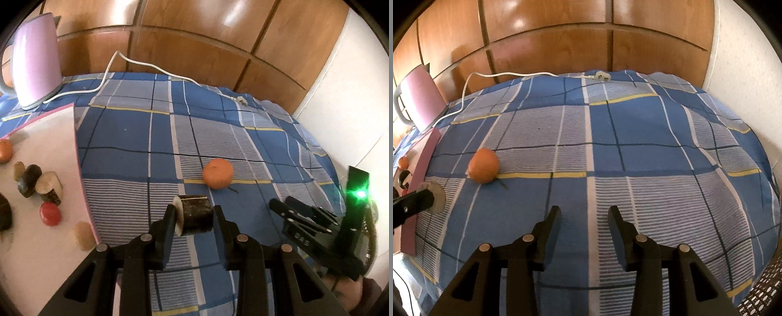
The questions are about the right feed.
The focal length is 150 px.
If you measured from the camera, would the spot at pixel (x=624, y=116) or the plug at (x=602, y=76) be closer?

spot at pixel (x=624, y=116)

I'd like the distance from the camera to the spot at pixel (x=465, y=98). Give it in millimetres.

361

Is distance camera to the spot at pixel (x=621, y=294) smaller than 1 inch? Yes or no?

No

